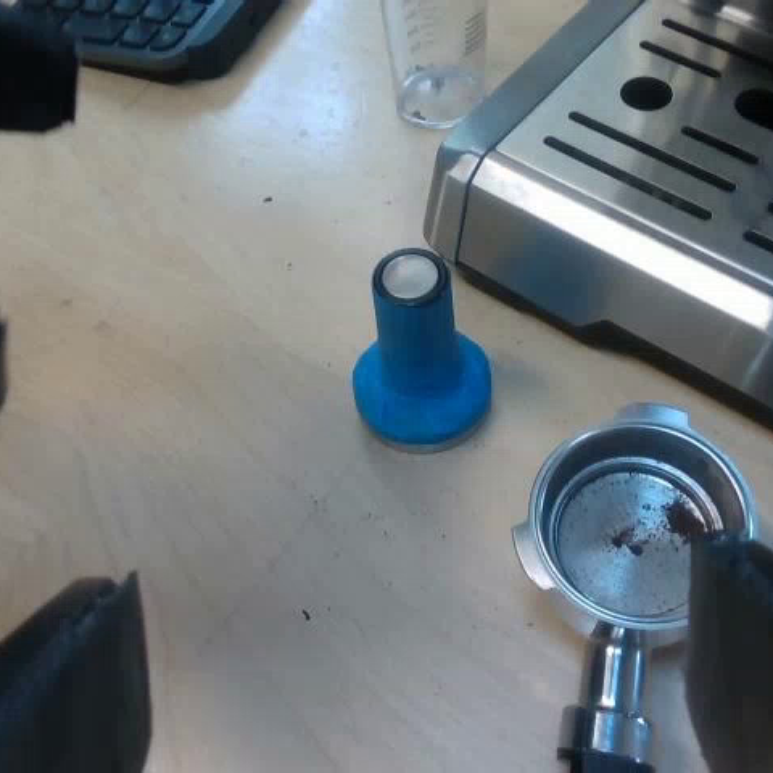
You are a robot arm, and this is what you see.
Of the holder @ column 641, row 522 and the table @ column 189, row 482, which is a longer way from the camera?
the table

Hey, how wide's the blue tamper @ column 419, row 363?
approx. 1.7 inches

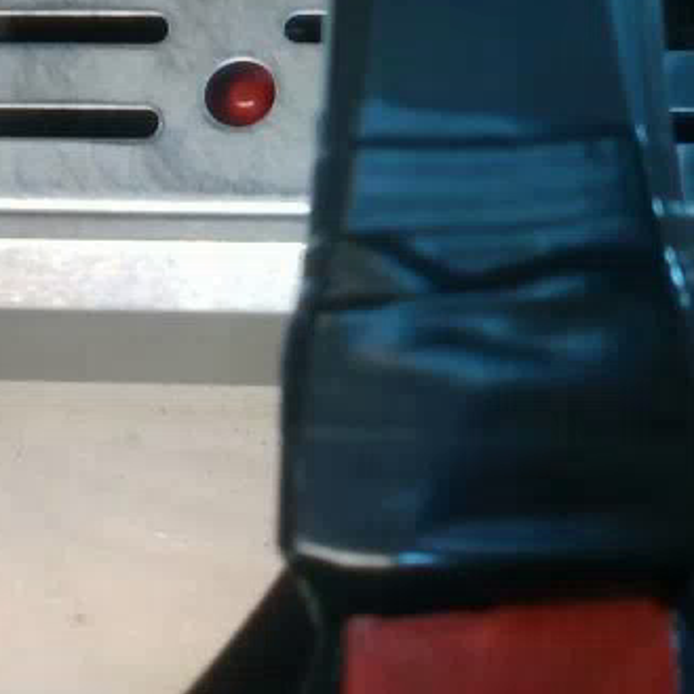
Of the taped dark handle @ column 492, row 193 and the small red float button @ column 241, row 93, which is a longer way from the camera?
the small red float button

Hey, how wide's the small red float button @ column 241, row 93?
approx. 0.4 inches

